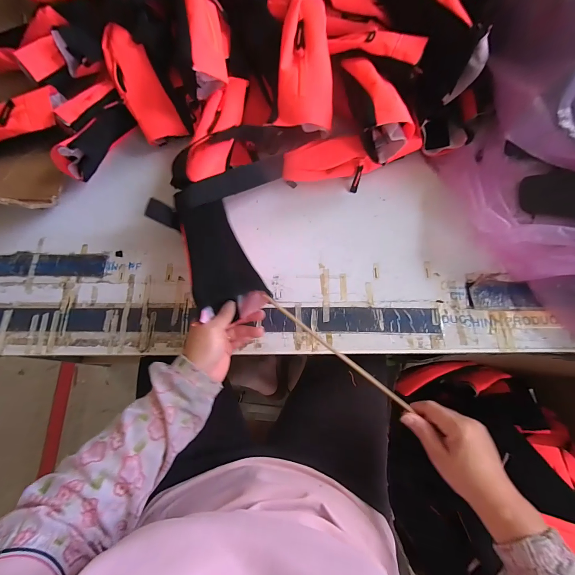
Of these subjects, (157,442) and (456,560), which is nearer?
(157,442)

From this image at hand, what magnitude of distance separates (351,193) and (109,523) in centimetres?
55.8

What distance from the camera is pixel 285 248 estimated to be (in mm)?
505

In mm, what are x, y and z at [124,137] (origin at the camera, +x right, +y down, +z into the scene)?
(-307, -282, 548)

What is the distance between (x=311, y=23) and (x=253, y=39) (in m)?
0.110

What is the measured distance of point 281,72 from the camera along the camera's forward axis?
1.520ft

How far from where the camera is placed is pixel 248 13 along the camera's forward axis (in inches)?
19.81

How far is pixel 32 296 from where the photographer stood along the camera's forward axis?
1.580ft

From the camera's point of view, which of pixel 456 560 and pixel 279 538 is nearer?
pixel 279 538

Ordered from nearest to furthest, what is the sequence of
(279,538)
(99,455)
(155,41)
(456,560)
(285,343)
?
1. (279,538)
2. (99,455)
3. (285,343)
4. (155,41)
5. (456,560)

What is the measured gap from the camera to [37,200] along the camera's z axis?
497 mm

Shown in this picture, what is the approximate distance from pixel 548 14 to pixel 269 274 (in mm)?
533

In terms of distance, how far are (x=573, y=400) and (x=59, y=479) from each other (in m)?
1.227

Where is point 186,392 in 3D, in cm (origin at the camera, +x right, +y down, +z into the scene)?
(-11.8, 12.3, 34.0)

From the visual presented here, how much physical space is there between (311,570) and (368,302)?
0.336 m

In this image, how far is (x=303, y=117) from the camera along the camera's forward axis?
464 millimetres

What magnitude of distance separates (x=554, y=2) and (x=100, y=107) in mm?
697

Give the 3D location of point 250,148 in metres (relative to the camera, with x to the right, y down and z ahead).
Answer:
(-0.069, -0.260, 0.553)

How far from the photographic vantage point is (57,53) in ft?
1.721

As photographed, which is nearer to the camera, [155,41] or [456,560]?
[155,41]

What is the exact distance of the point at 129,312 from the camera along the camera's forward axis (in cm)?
46.9

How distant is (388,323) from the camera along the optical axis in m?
0.464

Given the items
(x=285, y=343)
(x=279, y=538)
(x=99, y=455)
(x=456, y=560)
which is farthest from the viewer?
(x=456, y=560)
